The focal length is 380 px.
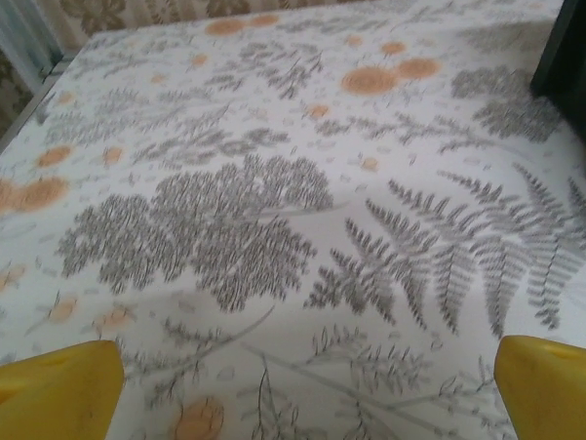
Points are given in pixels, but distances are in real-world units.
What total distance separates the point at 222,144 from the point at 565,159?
8.25 inches

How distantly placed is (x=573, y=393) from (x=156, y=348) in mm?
153

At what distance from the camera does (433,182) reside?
0.213 meters

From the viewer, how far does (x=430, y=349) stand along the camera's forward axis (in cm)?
15.4

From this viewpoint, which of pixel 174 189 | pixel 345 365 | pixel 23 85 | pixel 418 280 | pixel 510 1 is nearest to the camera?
pixel 345 365

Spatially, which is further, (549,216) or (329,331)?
(549,216)

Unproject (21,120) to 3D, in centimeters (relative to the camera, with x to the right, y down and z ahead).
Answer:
(-22.9, -8.4, 32.2)

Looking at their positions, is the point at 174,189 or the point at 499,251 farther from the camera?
the point at 174,189

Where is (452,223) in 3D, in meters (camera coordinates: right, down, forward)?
(0.082, 0.002, 0.193)

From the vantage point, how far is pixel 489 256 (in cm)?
17.8

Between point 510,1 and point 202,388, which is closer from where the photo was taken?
point 202,388

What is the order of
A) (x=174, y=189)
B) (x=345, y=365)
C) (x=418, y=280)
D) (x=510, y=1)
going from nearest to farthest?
1. (x=345, y=365)
2. (x=418, y=280)
3. (x=174, y=189)
4. (x=510, y=1)

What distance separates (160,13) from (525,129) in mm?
382

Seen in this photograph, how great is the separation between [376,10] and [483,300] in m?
0.318

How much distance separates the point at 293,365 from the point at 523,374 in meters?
0.094

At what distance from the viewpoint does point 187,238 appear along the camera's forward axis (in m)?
0.208

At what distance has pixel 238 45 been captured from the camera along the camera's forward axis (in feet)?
1.158

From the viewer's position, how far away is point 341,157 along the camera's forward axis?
0.773 ft

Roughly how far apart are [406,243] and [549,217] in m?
0.075

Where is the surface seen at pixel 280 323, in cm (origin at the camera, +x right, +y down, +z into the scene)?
(-0.6, 4.6, 17.0)

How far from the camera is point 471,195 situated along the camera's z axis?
203mm

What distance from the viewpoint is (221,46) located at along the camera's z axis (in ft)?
1.171

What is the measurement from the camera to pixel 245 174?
236 mm
